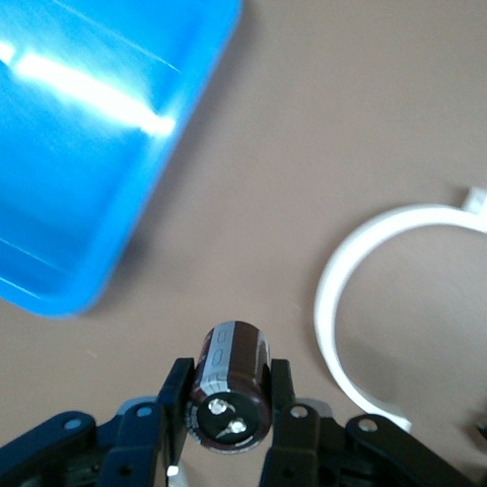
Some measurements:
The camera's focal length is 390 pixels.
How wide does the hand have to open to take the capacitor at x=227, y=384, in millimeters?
26
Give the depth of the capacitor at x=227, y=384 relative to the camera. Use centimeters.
12.5
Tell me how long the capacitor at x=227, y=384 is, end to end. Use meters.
0.048
